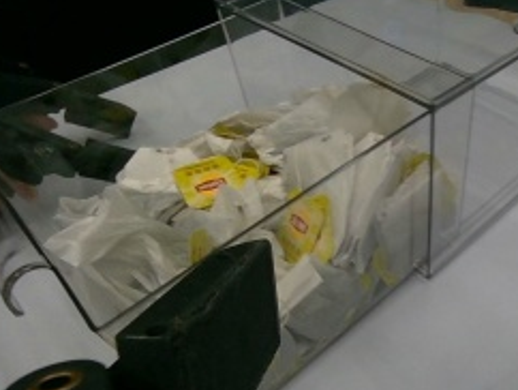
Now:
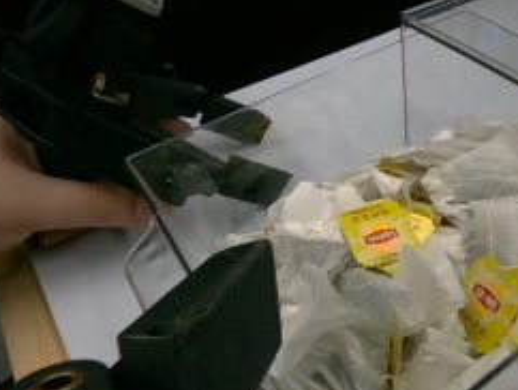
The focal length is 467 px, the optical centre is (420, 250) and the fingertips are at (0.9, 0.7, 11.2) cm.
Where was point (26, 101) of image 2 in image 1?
out of view
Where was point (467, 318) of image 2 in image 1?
[287, 243]
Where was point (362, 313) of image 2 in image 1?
[168, 228]
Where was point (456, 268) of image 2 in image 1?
[272, 202]
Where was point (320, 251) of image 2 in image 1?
[153, 199]
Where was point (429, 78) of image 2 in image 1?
[266, 61]
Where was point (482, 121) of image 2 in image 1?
[308, 89]
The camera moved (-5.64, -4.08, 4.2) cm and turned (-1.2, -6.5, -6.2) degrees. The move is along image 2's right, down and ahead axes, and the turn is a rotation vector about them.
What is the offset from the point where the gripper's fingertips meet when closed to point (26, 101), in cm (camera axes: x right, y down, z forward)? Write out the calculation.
Match in image 1: out of view, so can't triangulate
Depth by eye: about 20.7 cm
Right of the camera: about -17.7 cm
Down from the camera: about -6.7 cm
From the fingertips = (right, down, depth) - fingertips = (-17.7, -6.7, 20.7) - (0.9, 0.7, 11.2) = (-18.6, -7.4, 9.5) cm
Between the fingers? no
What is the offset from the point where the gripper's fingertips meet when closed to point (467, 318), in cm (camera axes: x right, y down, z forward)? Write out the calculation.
Match in image 1: (287, 243)
Lens distortion: small
Without the rotation = (287, 243) rotated by (1.2, 6.5, 6.2) degrees = (345, 222)
Shift in x = 345 - 467 = -122 px
Pixels from centre = 345 - 420 = -75 px
Depth = (focal length * move right - pixels from centre * move ahead) / shift = (467 * (-5.64) - (-75) * 4.2) / (-122) = (-2633.88 - (-315)) / (-122) = -2318.88 / (-122) = 19.0 cm
Right of the camera = (x - centre x) * depth / focal length = (467 - 420) * 19.0 / 467 = 1.9 cm
Down from the camera = (y - centre y) * depth / focal length = (318 - 250) * 19.0 / 467 = 2.8 cm
From the fingertips = (right, down, depth) - fingertips = (1.9, 2.8, 19.0) - (0.9, 0.7, 11.2) = (1.0, 2.1, 7.8) cm
Between the fingers? no
